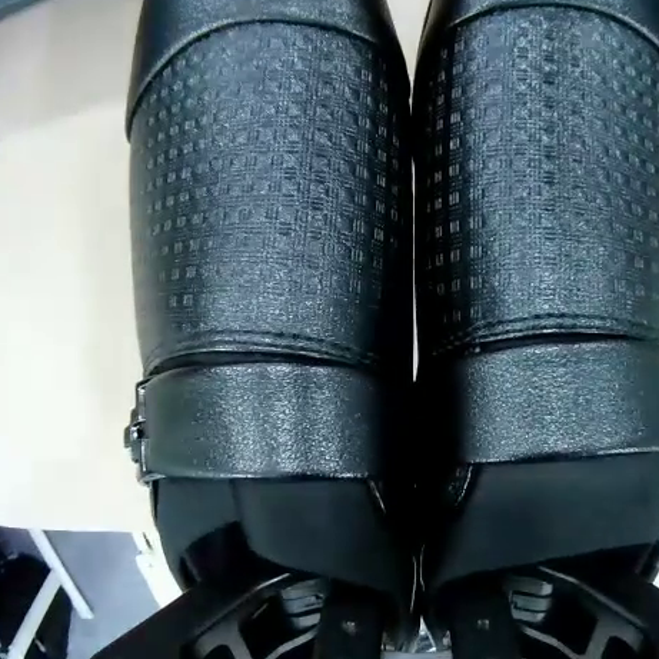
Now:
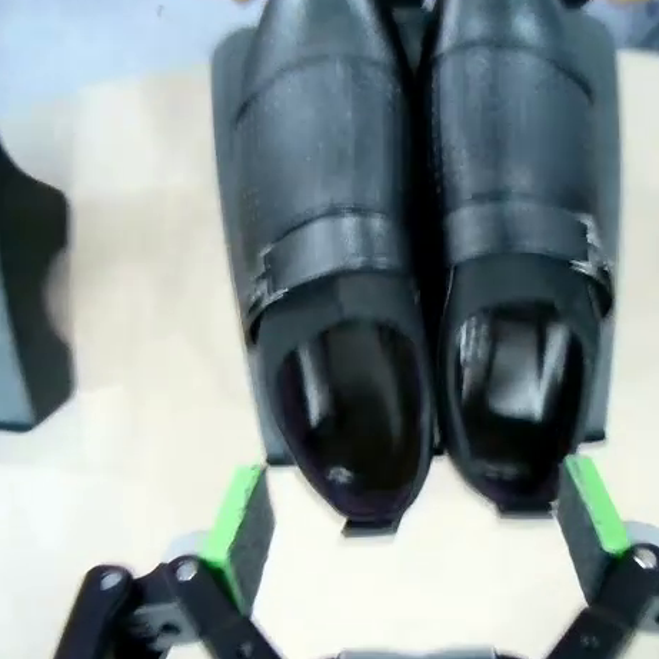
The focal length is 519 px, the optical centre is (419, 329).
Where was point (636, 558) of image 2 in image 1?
on the gripper
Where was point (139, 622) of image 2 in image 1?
on the gripper
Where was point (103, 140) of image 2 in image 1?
out of view
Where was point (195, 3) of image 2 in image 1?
out of view
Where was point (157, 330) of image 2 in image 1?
out of view
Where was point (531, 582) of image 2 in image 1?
out of view
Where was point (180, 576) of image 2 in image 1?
on the gripper
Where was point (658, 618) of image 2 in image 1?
on the gripper
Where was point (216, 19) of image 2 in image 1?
out of view
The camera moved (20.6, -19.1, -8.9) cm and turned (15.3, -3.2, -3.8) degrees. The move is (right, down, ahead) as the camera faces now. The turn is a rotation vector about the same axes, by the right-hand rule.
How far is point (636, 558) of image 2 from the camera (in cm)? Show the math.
Same point in image 1: it moves with the camera, so can't triangulate
Depth: about 9.2 cm
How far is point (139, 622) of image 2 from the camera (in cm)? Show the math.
Same point in image 1: it moves with the camera, so can't triangulate
Depth: about 8.5 cm
